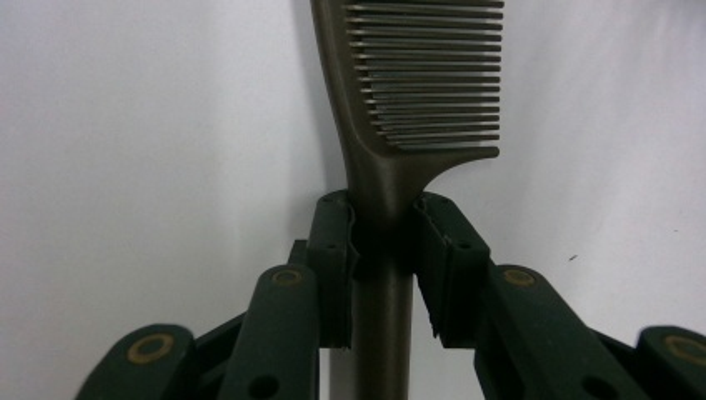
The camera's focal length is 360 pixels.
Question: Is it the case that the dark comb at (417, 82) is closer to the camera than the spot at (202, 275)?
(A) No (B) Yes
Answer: B

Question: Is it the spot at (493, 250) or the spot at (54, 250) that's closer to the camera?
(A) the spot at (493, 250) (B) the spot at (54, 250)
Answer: B

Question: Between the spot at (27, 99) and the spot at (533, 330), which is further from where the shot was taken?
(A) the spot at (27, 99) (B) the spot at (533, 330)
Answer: A

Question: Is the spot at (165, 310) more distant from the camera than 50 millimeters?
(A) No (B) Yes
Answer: B

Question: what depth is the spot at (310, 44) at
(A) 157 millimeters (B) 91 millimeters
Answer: B

